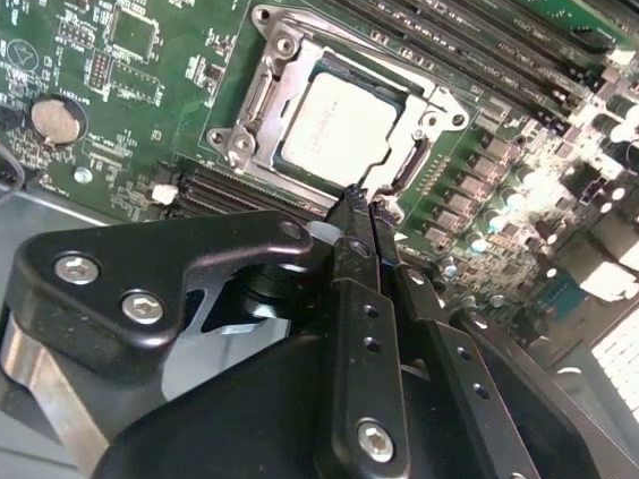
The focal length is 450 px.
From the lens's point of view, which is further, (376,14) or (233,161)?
(233,161)

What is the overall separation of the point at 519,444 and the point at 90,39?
0.674ft

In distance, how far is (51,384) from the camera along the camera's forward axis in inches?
2.62

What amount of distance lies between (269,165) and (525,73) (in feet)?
0.384

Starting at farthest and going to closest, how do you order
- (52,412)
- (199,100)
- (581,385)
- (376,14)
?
(581,385) > (199,100) > (376,14) > (52,412)

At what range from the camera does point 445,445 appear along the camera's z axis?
0.074 metres

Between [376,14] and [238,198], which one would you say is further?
[238,198]

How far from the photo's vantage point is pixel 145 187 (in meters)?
0.221

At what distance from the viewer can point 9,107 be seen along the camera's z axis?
0.657ft

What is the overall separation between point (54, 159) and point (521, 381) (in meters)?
0.217

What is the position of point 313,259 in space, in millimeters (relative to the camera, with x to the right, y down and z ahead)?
(-2, 5, 115)

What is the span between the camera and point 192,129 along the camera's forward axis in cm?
20.5

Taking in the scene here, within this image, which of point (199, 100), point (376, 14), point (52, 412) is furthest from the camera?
point (199, 100)

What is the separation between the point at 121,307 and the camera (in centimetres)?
6.7

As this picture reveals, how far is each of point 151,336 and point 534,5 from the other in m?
0.183

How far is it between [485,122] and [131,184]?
16.9cm

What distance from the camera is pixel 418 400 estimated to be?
0.082 m

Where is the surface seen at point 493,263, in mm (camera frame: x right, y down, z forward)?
(95, 13, 242)

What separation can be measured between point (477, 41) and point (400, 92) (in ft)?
0.120

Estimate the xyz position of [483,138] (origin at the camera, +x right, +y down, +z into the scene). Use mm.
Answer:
(75, -46, 205)

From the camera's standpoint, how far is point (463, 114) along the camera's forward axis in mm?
198

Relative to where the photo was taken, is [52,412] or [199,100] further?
[199,100]

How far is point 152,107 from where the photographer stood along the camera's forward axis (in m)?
0.200
